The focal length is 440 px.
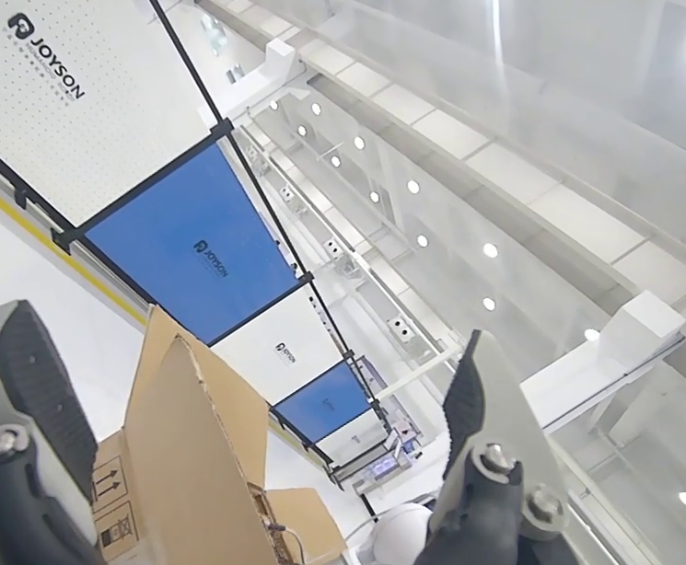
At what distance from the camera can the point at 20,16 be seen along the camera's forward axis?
1601mm

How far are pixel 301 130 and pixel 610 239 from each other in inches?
242.42

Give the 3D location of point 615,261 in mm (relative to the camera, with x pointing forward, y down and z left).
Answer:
(6535, -261, -3602)

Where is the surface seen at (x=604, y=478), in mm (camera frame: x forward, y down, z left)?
(8612, 3632, -4790)

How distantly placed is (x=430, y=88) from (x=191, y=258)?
689.7 centimetres

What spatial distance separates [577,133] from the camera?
678.7 centimetres

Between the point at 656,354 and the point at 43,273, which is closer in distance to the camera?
the point at 43,273

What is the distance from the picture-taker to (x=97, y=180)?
7.199 feet

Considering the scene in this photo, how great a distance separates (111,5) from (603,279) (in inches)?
282.61

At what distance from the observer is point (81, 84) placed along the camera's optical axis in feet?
6.162

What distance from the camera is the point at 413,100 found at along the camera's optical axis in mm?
8617

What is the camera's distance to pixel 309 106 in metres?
9.701

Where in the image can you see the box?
(192, 469)

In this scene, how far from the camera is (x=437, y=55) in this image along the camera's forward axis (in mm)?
7931

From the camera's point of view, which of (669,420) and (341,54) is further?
(341,54)

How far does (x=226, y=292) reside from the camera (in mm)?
3216

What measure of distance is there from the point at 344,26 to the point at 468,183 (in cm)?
405.0

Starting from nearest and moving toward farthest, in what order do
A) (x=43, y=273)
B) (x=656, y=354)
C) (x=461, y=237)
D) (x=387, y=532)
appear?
(x=387, y=532) < (x=43, y=273) < (x=656, y=354) < (x=461, y=237)
